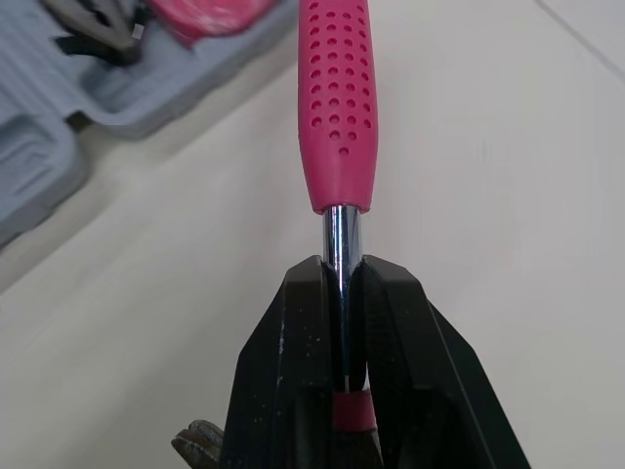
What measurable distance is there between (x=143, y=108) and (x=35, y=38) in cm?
5.2

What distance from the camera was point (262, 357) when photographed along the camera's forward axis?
6.3 centimetres

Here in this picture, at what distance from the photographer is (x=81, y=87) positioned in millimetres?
152

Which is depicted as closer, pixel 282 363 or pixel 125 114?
pixel 282 363

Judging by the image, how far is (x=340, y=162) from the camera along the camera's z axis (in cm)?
9.6

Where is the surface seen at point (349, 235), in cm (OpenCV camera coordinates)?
(0.9, 0.0, 9.5)

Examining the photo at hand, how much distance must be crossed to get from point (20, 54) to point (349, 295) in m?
0.159

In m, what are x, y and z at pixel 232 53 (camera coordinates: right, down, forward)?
(-0.034, -0.077, 0.159)

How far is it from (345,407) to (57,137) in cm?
13.9

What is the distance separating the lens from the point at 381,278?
0.252ft

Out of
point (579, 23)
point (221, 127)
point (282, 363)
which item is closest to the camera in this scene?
point (282, 363)

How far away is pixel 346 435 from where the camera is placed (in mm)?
77

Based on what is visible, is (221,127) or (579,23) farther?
(579,23)

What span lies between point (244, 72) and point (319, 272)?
0.434 feet

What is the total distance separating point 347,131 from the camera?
0.320 ft

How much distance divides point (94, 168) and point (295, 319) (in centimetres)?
13.7

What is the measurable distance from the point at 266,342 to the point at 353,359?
2.8 centimetres

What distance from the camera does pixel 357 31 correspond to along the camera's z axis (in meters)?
0.107

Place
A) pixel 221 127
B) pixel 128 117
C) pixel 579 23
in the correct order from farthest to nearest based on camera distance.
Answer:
pixel 579 23 → pixel 221 127 → pixel 128 117

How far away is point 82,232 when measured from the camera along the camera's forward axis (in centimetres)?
15.5

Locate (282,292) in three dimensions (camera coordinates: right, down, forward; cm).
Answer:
(-0.6, 1.1, 7.5)

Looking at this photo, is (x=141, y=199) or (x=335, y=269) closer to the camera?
(x=335, y=269)

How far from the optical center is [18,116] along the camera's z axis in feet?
0.490
